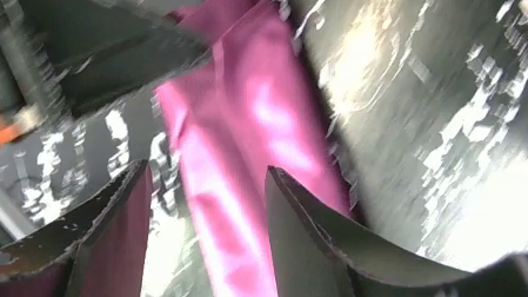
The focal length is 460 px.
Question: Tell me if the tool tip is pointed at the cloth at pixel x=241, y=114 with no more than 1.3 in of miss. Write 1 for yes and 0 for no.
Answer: 0

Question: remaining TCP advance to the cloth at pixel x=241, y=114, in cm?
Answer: 7.4 cm

